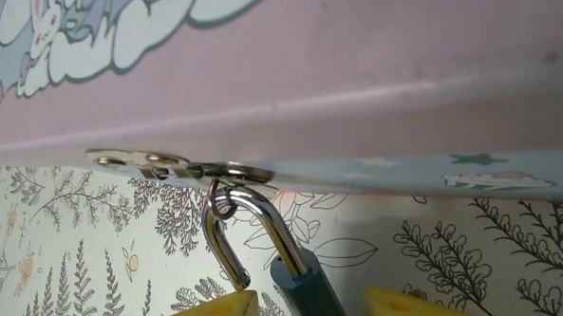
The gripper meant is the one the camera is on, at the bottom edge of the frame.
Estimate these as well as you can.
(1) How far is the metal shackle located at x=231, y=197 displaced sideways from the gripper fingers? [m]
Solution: It comes to 0.017 meters to the left.
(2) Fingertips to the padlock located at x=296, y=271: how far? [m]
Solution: My estimate: 0.020 meters.
